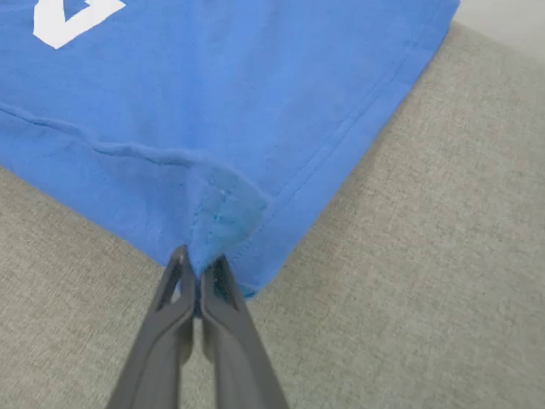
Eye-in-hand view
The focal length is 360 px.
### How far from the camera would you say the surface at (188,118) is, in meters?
Approximately 0.197 m.

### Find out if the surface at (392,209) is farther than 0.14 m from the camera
Yep.

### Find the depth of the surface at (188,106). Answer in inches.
7.9 in or so.

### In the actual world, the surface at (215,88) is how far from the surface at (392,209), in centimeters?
Estimated: 11.7 cm.

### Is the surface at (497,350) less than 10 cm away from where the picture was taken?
Nope.

